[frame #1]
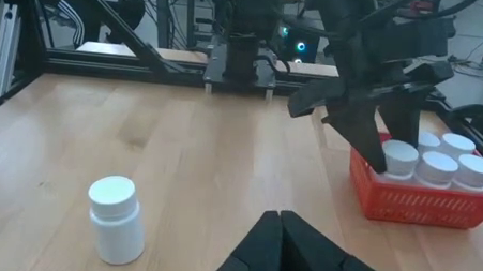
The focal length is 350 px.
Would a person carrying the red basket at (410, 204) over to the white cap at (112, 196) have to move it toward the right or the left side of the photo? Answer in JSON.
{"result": "left"}

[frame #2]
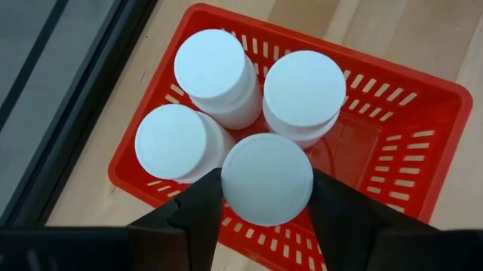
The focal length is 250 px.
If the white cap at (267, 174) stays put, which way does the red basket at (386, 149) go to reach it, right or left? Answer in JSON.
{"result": "left"}

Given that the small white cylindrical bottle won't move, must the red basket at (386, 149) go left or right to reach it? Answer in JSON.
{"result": "left"}

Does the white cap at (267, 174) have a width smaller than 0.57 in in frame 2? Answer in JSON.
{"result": false}

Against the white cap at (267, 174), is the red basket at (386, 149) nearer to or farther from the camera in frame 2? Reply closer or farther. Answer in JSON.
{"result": "farther"}

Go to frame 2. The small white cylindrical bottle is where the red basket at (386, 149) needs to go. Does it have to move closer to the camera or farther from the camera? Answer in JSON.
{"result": "closer"}

